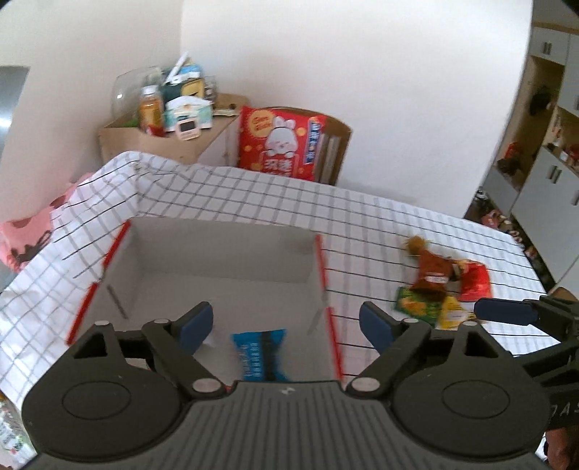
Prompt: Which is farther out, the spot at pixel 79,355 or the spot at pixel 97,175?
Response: the spot at pixel 97,175

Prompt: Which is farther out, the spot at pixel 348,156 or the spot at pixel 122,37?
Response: the spot at pixel 348,156

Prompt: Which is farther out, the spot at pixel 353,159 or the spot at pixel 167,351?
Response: the spot at pixel 353,159

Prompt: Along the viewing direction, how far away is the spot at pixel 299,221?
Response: 0.545 m

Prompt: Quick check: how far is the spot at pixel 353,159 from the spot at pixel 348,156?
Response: 0.030 m

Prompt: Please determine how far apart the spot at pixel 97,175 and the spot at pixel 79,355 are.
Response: 0.616 m

